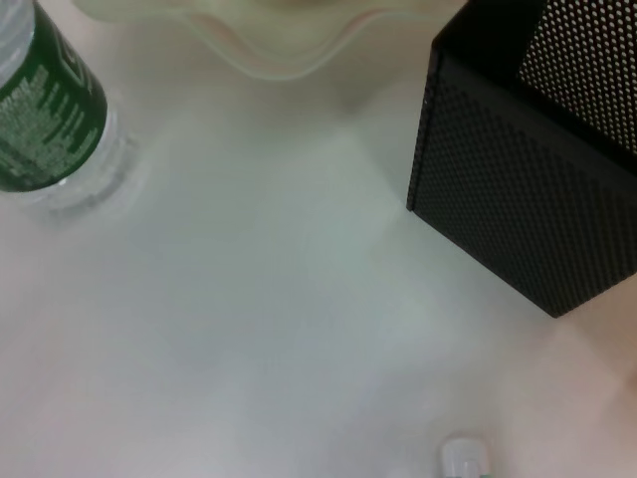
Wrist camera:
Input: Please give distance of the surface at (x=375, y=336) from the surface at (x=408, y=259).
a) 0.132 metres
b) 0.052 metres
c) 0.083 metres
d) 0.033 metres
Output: d
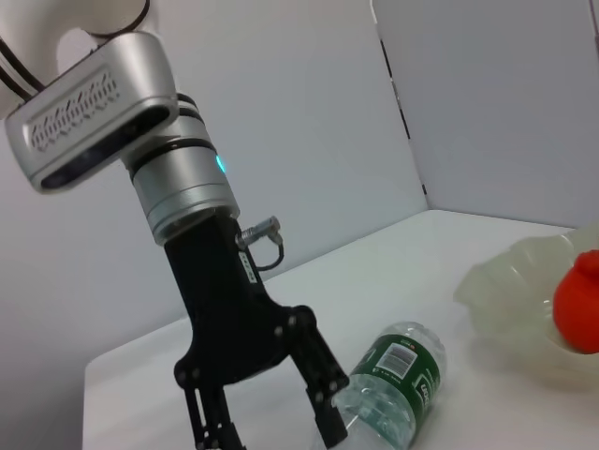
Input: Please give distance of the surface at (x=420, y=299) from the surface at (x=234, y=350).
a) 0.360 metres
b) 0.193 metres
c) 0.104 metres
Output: a
